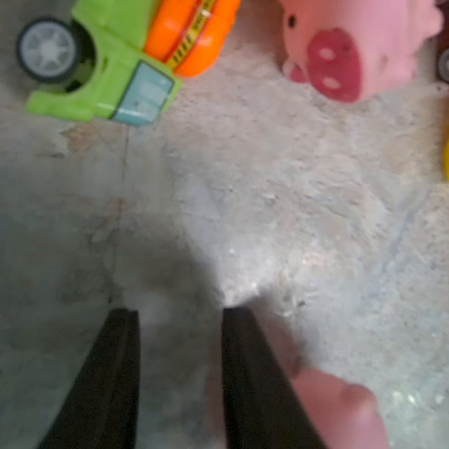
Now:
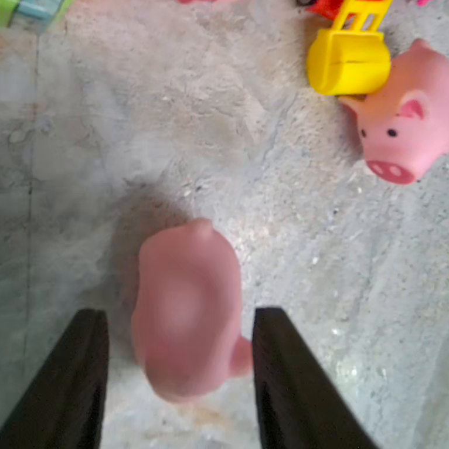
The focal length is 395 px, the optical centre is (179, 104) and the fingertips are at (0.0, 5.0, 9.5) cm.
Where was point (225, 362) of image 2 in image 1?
out of view
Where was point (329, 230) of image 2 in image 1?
out of view
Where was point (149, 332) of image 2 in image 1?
out of view
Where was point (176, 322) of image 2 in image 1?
out of view
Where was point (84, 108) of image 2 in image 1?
[174, 204]
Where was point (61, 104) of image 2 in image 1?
[149, 200]
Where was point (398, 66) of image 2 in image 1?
out of view
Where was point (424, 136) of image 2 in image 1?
out of view
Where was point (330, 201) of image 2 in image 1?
out of view
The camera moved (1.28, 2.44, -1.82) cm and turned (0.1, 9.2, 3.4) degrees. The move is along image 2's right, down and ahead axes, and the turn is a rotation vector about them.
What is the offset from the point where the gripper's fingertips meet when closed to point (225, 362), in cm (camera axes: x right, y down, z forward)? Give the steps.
Match in image 1: out of view, so can't triangulate
Estimated depth ≈ 10.5 cm
Right of the camera ≈ 1.2 cm
Down from the camera ≈ 6.4 cm
From the fingertips = (right, down, depth) − fingertips = (1.2, 6.4, 10.5) − (0.0, 5.0, 9.5) = (1.2, 1.4, 1.0) cm
Would the fingertips close on that exact spot? maybe
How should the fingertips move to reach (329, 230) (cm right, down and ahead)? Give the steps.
Match in image 1: out of view, so can't triangulate
Estimated depth ≈ 15.1 cm
Right of the camera ≈ 5.7 cm
Down from the camera ≈ 4.5 cm
From the fingertips = (right, down, depth) − fingertips = (5.7, 4.5, 15.1) − (0.0, 5.0, 9.5) = (5.7, -0.5, 5.6) cm
Would the fingertips close on that exact spot? no
